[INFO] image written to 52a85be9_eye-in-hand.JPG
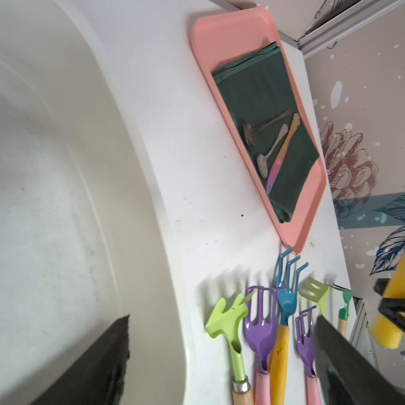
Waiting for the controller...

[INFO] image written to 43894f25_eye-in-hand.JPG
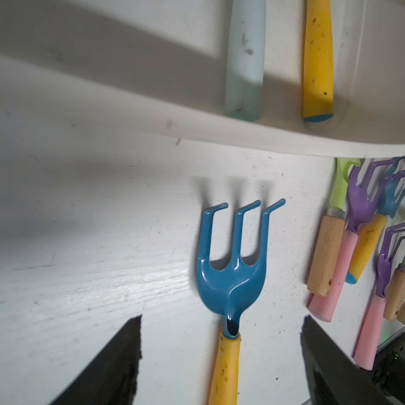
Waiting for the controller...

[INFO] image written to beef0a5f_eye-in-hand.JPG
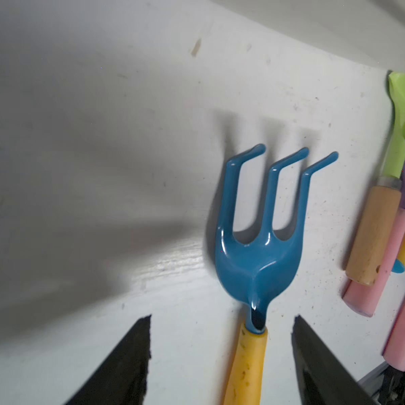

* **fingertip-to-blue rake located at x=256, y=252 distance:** 53 mm
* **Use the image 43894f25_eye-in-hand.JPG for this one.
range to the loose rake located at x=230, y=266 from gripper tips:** 92 mm
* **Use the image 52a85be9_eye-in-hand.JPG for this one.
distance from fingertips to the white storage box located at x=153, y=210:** 75 mm
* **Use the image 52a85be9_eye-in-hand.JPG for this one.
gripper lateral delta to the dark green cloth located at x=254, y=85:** right by 56 mm
